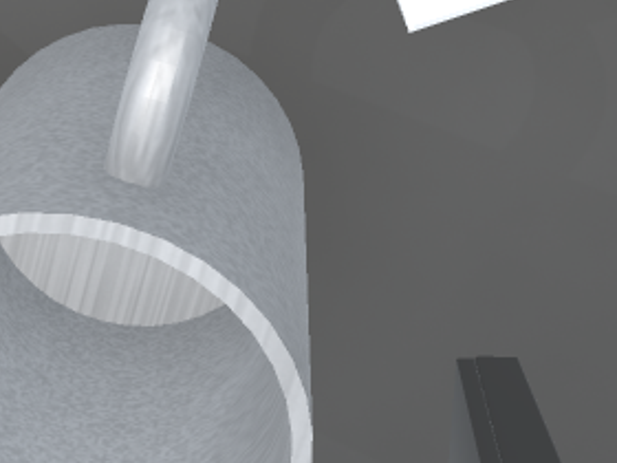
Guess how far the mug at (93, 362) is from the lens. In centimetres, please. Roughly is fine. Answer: around 26 cm
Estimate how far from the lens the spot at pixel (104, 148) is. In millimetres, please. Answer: around 182 mm
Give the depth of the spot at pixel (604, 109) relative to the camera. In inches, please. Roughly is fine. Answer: around 10 in
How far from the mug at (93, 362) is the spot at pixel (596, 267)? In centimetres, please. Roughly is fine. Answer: around 12 cm
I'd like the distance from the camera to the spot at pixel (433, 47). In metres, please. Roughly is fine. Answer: around 0.25 m
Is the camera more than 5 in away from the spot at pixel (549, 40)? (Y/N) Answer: Y
